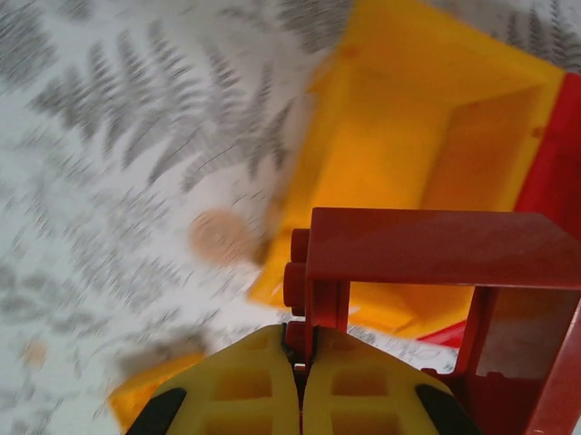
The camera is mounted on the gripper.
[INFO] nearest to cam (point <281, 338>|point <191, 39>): Point <281, 338>.
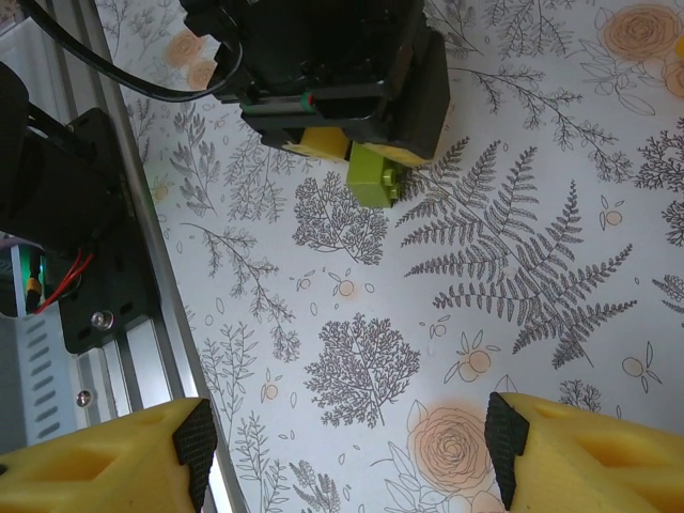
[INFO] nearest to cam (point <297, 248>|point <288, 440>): Point <288, 440>.
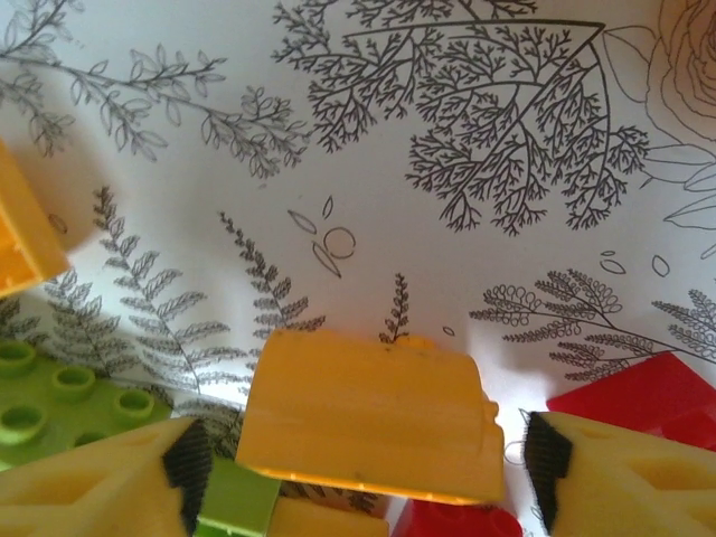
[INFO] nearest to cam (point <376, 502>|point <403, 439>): Point <403, 439>.
